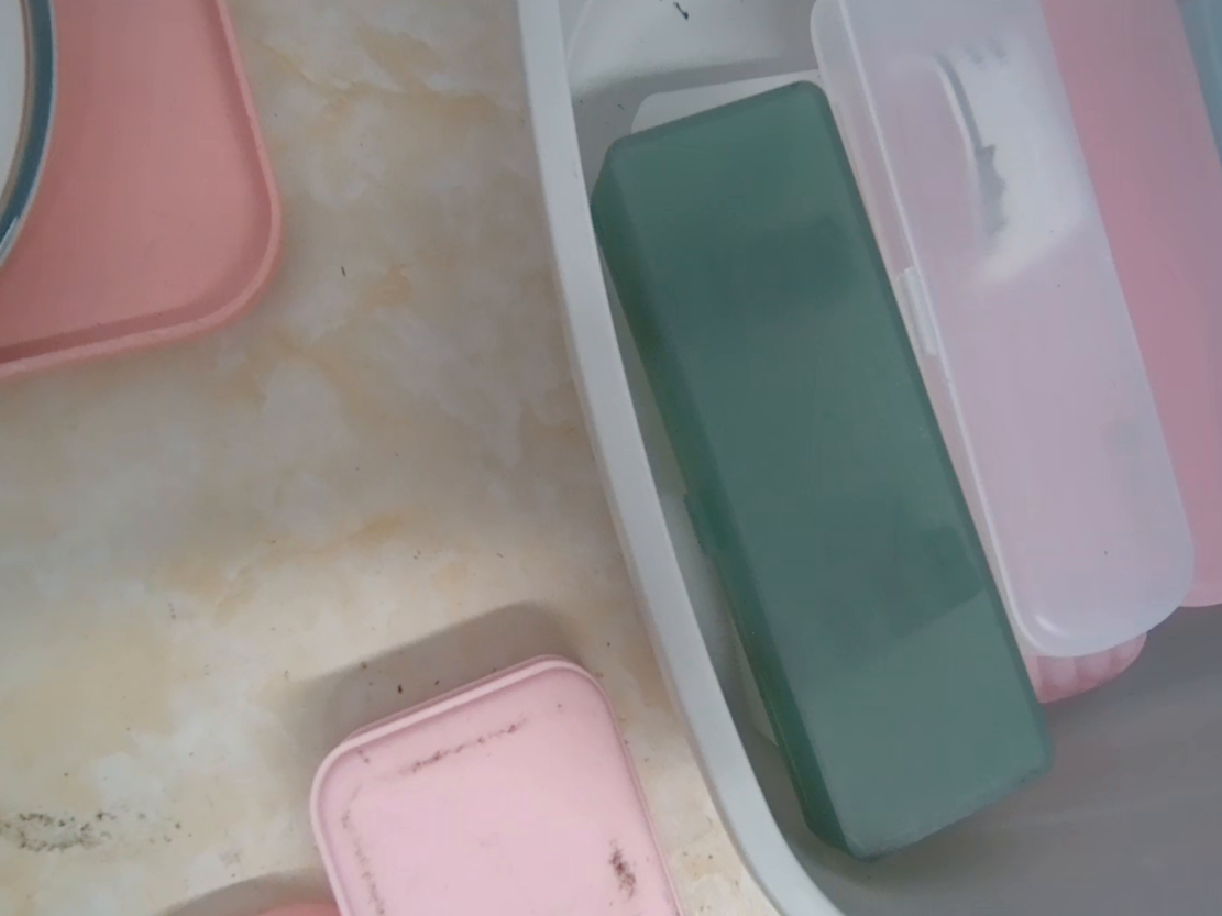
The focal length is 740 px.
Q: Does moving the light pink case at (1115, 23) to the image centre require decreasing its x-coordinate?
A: Yes.
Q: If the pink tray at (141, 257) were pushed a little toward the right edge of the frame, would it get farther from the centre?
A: No.
